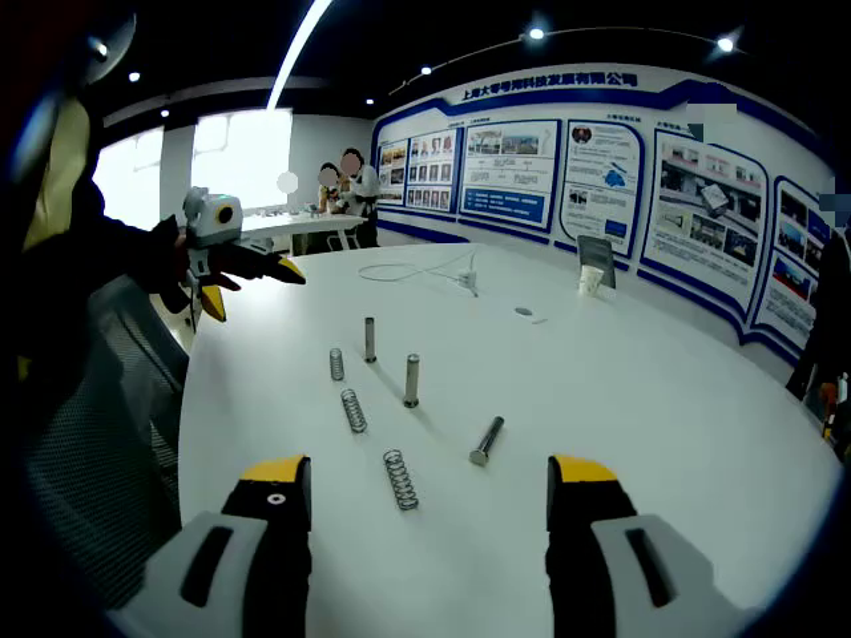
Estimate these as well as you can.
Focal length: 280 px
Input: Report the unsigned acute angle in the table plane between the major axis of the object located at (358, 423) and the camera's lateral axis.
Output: 63°
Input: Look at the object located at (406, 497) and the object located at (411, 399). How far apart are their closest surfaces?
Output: 6.5 cm
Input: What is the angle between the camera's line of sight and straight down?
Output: 65°
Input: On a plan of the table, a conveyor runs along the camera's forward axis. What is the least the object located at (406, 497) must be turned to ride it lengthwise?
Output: 22°
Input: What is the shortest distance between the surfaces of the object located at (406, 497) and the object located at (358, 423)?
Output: 3.6 cm
